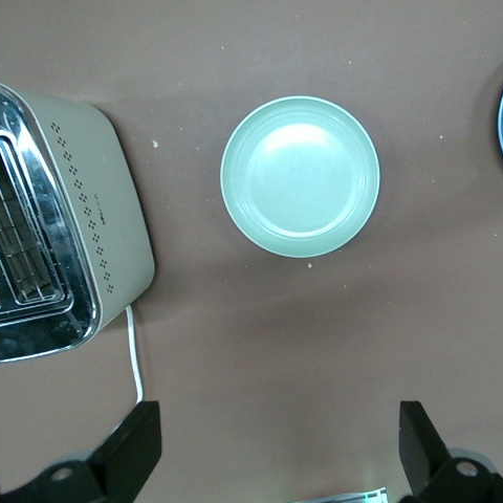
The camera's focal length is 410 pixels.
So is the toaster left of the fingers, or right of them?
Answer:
left
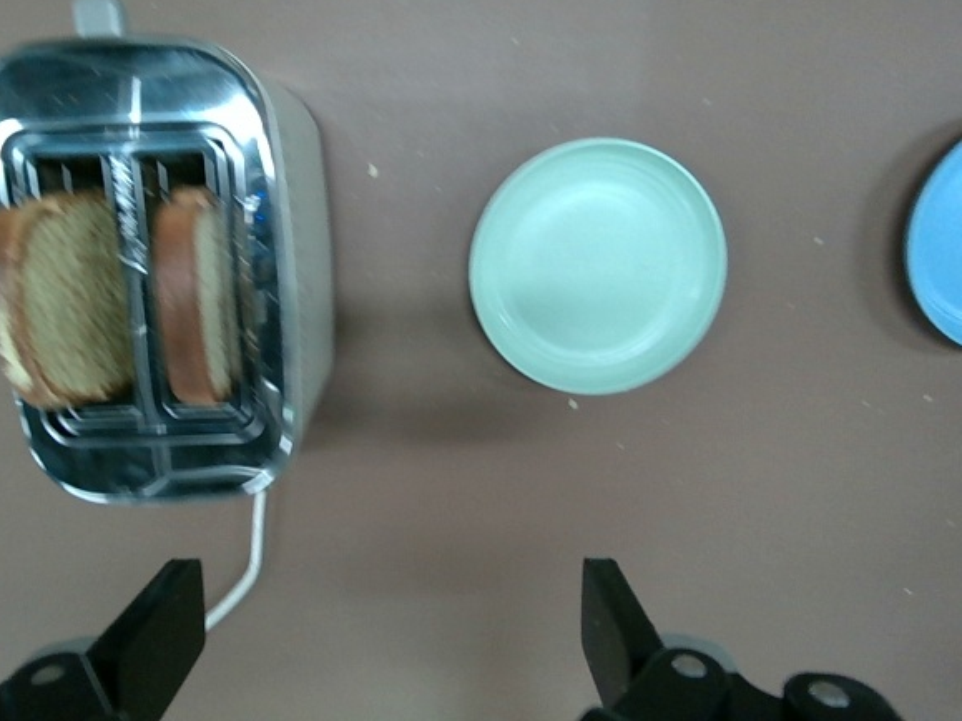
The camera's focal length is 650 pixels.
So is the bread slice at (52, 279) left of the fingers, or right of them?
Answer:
left
